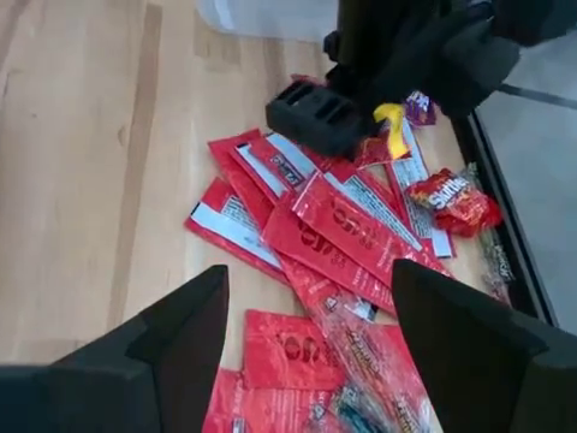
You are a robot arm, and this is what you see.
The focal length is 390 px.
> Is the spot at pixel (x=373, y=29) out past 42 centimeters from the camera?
no
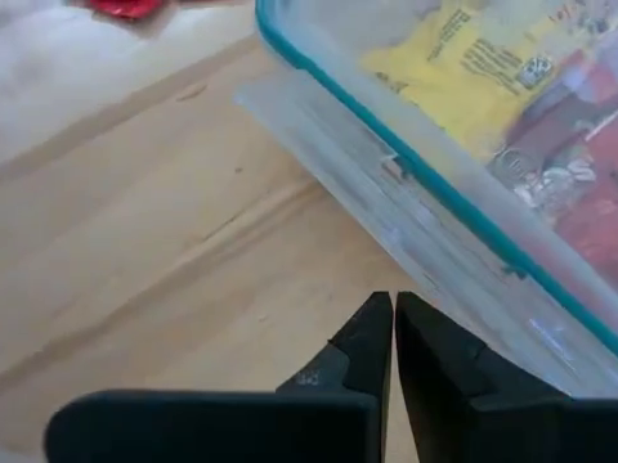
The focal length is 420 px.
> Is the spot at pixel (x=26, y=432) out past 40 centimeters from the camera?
no
